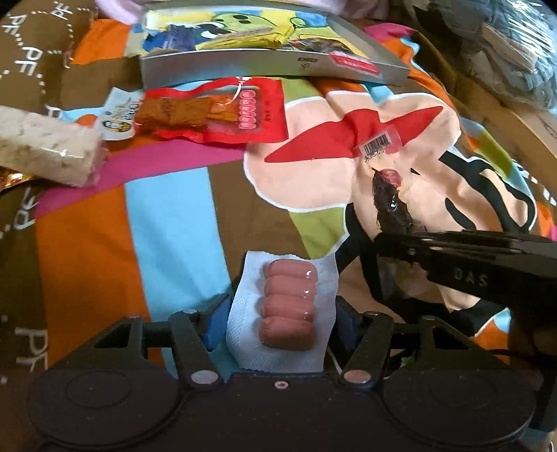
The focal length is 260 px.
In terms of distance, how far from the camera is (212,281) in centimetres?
16.2

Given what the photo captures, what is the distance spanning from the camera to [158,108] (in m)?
0.180

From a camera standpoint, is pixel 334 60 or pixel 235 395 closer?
pixel 235 395

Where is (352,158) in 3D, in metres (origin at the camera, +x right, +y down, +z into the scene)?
(0.069, -0.079, 0.236)

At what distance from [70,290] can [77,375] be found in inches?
4.08

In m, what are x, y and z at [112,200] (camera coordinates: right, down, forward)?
(-0.112, -0.027, 0.145)

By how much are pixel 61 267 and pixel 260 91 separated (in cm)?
20.9

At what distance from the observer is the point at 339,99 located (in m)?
0.254

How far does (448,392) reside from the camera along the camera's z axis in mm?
47

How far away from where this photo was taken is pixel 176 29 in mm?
224

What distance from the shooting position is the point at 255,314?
0.469 feet

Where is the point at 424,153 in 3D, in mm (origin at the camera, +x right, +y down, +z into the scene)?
(168, -103, 262)

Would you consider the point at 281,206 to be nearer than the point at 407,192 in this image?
Yes

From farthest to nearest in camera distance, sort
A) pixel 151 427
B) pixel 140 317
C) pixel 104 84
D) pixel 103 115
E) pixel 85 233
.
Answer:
pixel 104 84 > pixel 103 115 > pixel 85 233 > pixel 140 317 > pixel 151 427

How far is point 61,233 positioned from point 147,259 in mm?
66

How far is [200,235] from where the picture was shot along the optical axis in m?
0.169

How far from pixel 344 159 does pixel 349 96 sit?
0.322 feet

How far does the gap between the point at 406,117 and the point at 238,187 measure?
251mm

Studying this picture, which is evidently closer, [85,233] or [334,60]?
[85,233]

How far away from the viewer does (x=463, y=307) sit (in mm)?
190

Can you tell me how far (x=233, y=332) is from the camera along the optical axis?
135 mm

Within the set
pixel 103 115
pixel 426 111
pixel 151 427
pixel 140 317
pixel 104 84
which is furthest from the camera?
pixel 426 111

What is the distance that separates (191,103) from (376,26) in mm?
390
